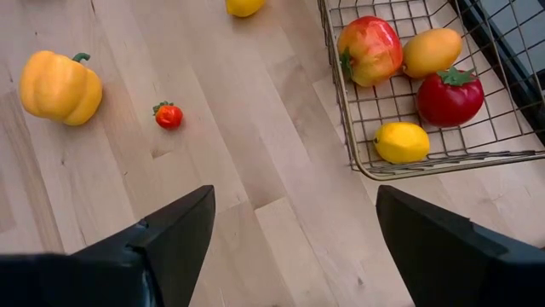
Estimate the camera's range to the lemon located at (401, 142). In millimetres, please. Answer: Approx. 322 mm.
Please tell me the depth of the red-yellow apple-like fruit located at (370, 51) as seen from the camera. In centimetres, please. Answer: Approx. 31.7 cm.
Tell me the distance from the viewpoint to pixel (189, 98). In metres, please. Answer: Approx. 0.379 m.
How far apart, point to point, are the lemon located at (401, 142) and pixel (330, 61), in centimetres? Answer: Approx. 14.6 cm.
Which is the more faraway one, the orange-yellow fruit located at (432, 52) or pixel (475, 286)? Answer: The orange-yellow fruit located at (432, 52).
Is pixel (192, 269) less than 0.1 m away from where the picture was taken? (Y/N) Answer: Y.
